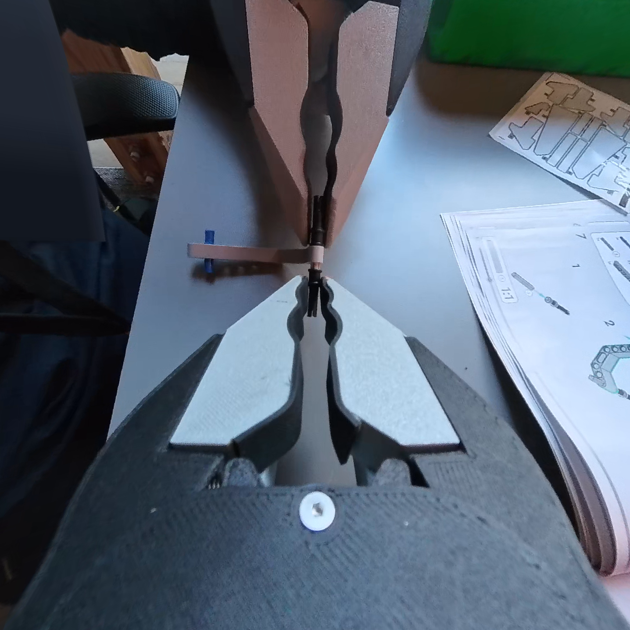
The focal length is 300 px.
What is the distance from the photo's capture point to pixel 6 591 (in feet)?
0.89

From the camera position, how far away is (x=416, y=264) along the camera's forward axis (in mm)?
183

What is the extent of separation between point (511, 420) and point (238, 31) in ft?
0.71

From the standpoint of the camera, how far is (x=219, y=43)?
230mm

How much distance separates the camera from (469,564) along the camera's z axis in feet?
0.15

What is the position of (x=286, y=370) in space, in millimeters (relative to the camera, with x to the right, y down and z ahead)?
(-8, 15, 83)

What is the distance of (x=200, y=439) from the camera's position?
0.215ft

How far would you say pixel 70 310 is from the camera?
19.4cm

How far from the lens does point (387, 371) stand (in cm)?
8.3

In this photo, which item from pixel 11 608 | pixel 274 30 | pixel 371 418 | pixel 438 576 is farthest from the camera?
pixel 11 608

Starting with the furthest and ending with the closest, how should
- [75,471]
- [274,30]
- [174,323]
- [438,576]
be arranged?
1. [75,471]
2. [174,323]
3. [274,30]
4. [438,576]

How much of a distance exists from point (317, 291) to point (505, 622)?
11.9 centimetres

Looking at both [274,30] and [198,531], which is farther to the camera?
[274,30]

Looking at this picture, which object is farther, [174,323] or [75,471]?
[75,471]

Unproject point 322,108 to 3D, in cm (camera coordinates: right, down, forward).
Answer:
(0.5, -14.6, 20.5)

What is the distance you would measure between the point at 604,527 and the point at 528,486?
0.358ft

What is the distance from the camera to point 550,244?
193mm

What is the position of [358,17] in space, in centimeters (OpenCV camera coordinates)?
(1.8, -12.4, 12.0)

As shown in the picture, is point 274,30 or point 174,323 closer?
point 274,30

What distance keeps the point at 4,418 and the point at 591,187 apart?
0.41 m

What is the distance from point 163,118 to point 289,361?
384 mm

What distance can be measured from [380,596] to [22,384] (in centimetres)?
22.8

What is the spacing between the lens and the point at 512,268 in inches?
7.29
